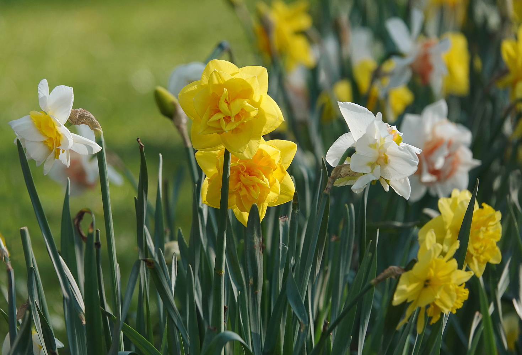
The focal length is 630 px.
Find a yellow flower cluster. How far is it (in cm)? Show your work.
Pixel: (241, 134)
Edges: (214, 59), (261, 219)
Span in the image = √((261 - 214)² + (219 - 59)²) = 167 px
Physical span ≈ 12.1 cm
Distance = focal length · physical span / span in the image = 630 · 12.1 / 167 = 45.6 cm
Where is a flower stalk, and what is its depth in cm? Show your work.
Pixel: (221, 252)
Edges: (218, 332), (225, 149)
Span in the image = √((225 - 218)² + (332 - 149)²) = 183 px
Physical span ≈ 14.0 cm
Distance = focal length · physical span / span in the image = 630 · 14.0 / 183 = 48.2 cm
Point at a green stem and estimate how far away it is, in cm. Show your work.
Pixel: (108, 221)
Edges: (99, 131), (121, 348)
Span in the image = √((121 - 99)² + (348 - 131)²) = 218 px
Physical span ≈ 17.8 cm
Distance = focal length · physical span / span in the image = 630 · 17.8 / 218 = 51.4 cm
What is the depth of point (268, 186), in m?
0.463
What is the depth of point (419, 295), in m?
0.494
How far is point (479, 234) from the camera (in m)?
0.538
